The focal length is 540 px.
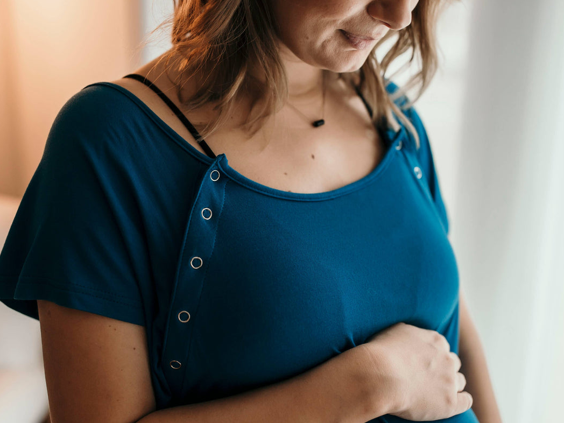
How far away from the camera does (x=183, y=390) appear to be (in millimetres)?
696

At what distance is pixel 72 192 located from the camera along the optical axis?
0.63m

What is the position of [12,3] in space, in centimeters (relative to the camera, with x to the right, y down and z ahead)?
(-82, -63, 162)

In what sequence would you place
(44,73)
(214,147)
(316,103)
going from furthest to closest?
1. (44,73)
2. (316,103)
3. (214,147)

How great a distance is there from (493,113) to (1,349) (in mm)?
1327

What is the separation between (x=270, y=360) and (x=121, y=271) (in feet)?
0.72

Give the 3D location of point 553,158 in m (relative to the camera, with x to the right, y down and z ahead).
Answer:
(0.64, -0.13, 1.32)

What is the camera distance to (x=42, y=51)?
1620 mm

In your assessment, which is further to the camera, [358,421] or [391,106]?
[391,106]

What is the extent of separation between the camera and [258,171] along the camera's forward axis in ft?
2.50

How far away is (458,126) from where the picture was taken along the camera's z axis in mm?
1389

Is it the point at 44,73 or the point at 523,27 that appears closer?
the point at 523,27

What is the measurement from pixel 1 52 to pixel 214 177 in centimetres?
135

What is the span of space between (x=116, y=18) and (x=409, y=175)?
981 millimetres

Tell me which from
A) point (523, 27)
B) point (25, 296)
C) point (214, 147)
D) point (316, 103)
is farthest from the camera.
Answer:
point (523, 27)

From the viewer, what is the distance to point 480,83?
4.39ft

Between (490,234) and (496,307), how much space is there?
0.20m

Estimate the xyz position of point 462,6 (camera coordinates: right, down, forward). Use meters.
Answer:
(0.43, -0.49, 1.31)

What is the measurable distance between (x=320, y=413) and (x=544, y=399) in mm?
1006

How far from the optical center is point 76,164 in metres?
0.64

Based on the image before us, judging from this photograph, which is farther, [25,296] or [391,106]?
[391,106]

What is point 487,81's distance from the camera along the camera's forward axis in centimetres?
133

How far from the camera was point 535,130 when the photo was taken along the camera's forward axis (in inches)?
51.7
